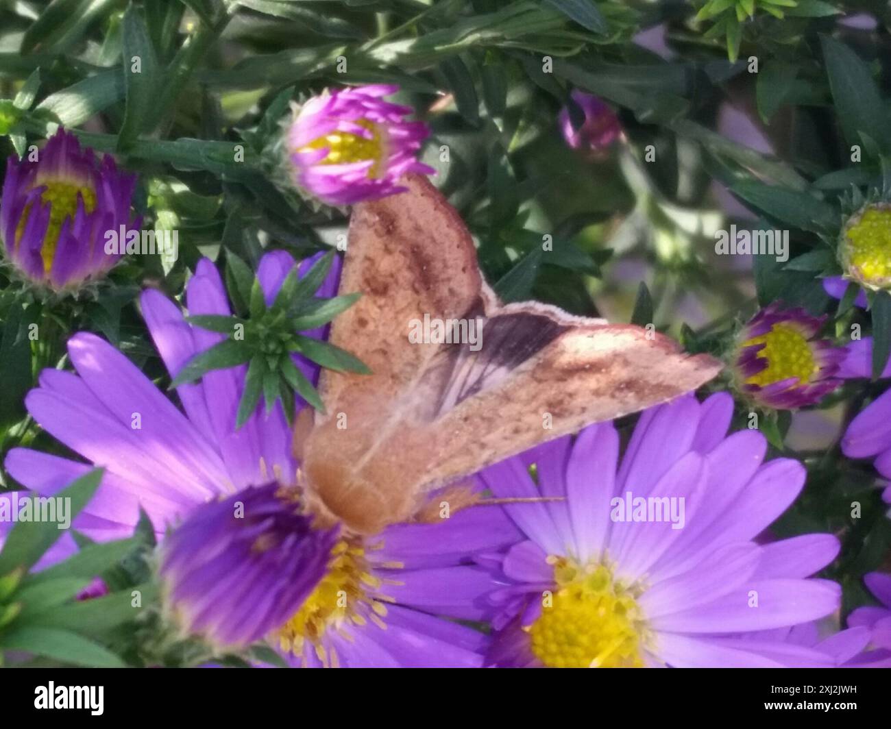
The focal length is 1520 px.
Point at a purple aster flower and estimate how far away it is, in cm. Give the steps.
Location: (240, 462)
Opposite edges: (70, 355), (483, 647)
Apparent size = sqrt((483 - 70)**2 + (647 - 355)**2) = 506 px
Actual size ~ 3.4 cm
Depth = focal length * actual size / apparent size = 1520 * 3.4 / 506 = 10.2 cm
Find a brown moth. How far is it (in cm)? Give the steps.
Location: (454, 379)
Opposite edges: (305, 412), (711, 358)
Apparent size = sqrt((711 - 305)**2 + (412 - 358)**2) = 410 px
Actual size ~ 2.6 cm
Depth = focal length * actual size / apparent size = 1520 * 2.6 / 410 = 9.6 cm
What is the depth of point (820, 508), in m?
0.112
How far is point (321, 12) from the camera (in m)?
0.105
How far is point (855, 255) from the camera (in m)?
0.101
